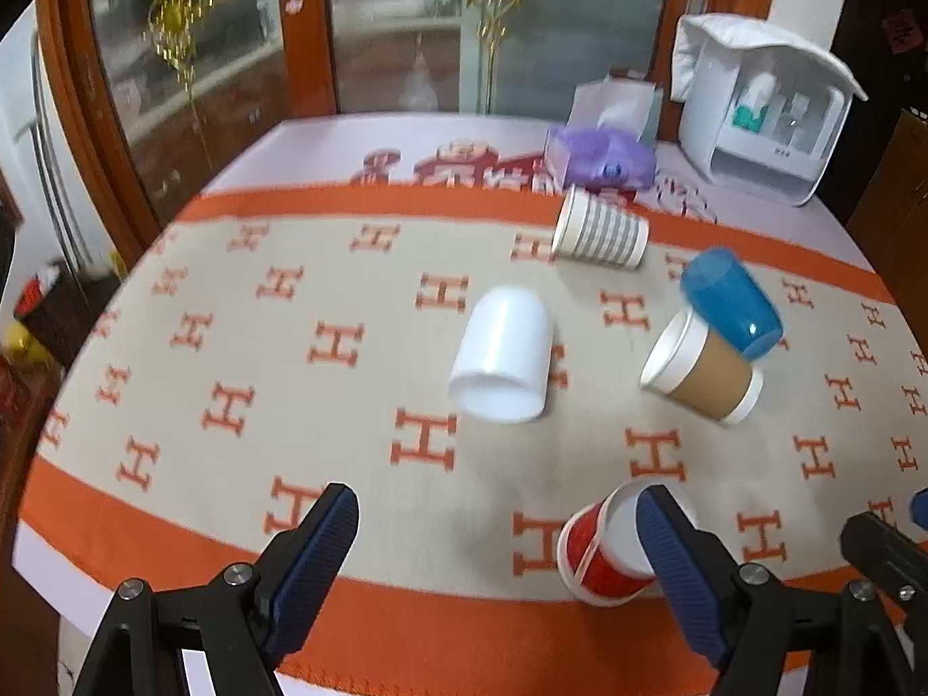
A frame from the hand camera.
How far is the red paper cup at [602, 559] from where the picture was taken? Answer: 20.1 cm.
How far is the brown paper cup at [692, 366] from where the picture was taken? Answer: 28.6 cm.
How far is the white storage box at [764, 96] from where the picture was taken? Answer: 45.5 cm.
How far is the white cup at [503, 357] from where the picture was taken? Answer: 28.1 cm.
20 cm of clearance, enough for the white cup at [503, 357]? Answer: Yes.
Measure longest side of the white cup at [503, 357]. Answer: 10.6 cm.
